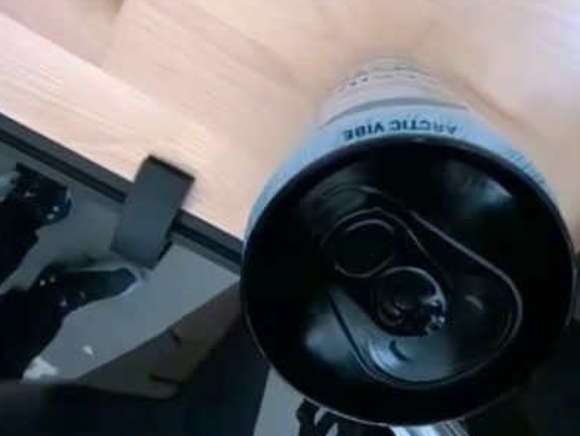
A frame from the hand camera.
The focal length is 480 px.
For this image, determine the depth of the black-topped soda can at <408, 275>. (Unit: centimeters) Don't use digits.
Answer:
Eight centimetres.
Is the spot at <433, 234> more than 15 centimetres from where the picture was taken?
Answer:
Nope.
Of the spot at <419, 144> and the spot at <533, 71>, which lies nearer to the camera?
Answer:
The spot at <419, 144>.
